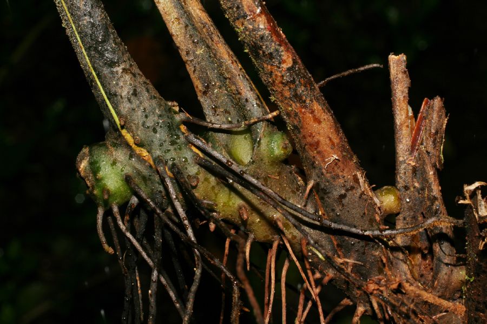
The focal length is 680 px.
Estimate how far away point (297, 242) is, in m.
0.19
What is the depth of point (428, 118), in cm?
19.5
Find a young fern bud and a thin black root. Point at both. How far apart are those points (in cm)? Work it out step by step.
Young fern bud: pixel (113, 173), depth ~ 18.1 cm
Thin black root: pixel (304, 211), depth ~ 17.5 cm
Gap in the image plane ~ 5.1 cm
Depth gap = 18.1 - 17.5 = 0.6 cm
Straight-line distance = sqrt(gap in the image plane**2 + depth gap**2) = sqrt(5.1**2 + 0.6**2) = 5.1 cm
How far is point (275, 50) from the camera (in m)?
0.17
